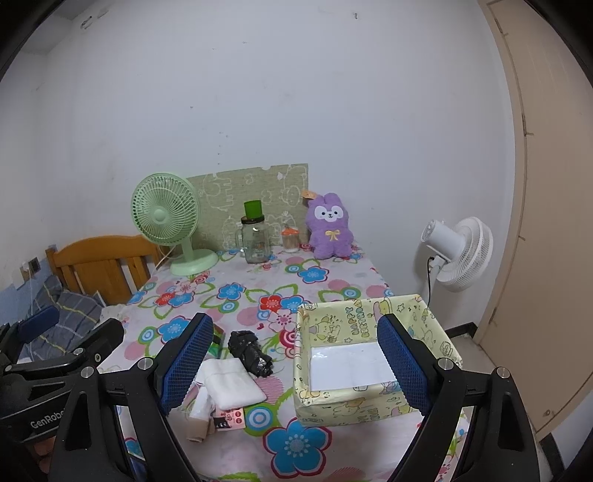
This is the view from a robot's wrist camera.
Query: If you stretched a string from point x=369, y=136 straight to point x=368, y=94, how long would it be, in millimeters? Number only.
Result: 161
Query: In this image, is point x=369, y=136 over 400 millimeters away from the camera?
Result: Yes.
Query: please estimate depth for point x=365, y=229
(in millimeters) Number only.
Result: 818
